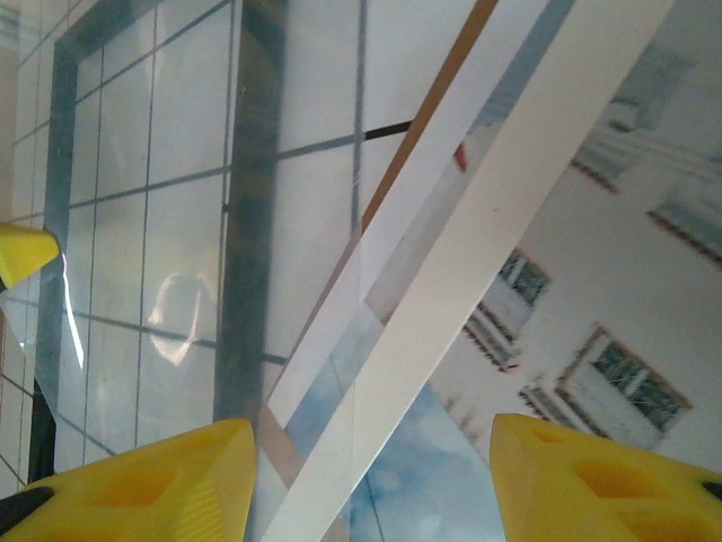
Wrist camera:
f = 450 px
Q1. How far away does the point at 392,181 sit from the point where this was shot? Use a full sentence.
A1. From the lens, the point at 392,181 is about 17.4 centimetres away.

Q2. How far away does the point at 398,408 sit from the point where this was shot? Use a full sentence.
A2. From the lens, the point at 398,408 is about 16.7 centimetres away.

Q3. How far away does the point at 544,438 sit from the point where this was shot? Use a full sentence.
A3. From the lens, the point at 544,438 is about 7.8 centimetres away.

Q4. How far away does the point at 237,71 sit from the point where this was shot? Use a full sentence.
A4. From the lens, the point at 237,71 is about 24.8 centimetres away.

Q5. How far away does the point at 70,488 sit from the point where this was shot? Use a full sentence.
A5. From the lens, the point at 70,488 is about 6.5 centimetres away.

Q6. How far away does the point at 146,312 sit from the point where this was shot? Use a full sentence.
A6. From the lens, the point at 146,312 is about 31.0 centimetres away.

